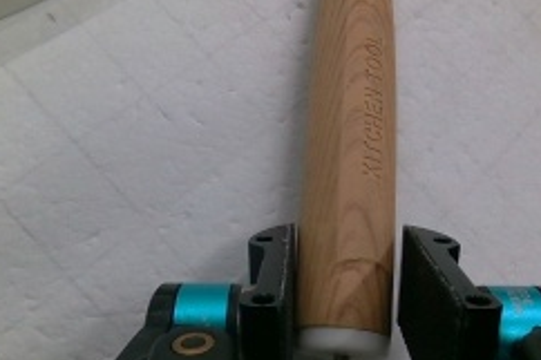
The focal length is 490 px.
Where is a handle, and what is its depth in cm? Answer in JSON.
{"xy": [345, 229], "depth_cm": 8.7}
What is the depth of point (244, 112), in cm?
12.1
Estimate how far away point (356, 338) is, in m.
0.08
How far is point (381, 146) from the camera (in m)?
0.09
